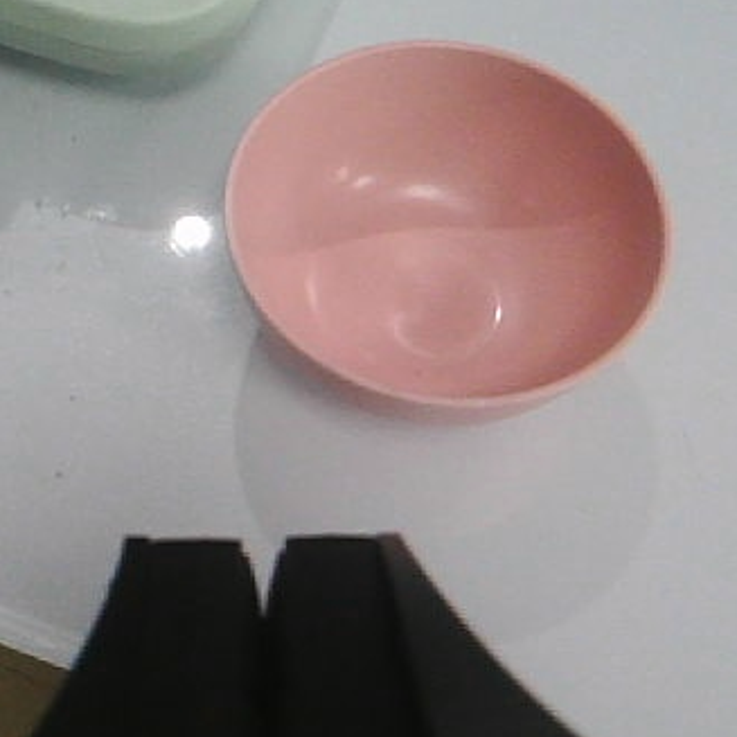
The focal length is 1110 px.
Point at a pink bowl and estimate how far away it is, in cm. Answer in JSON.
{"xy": [447, 228], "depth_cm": 38.6}
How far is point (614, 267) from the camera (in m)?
0.347
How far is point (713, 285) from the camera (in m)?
0.391
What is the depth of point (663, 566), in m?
0.341
